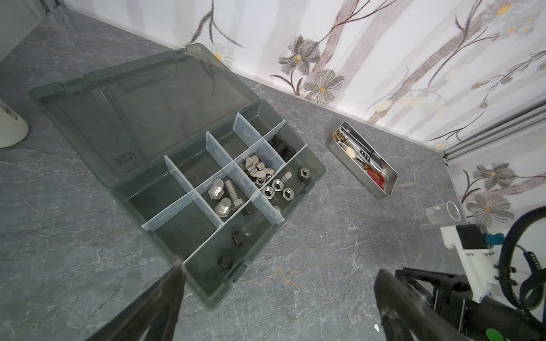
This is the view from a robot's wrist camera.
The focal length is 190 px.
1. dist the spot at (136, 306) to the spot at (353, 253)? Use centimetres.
40.8 centimetres
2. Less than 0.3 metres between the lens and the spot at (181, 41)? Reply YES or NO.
NO
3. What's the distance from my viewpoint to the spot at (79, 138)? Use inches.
11.2 inches
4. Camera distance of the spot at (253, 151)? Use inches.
14.9 inches
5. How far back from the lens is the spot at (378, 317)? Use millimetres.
365 millimetres
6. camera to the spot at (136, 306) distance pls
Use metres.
0.067 metres
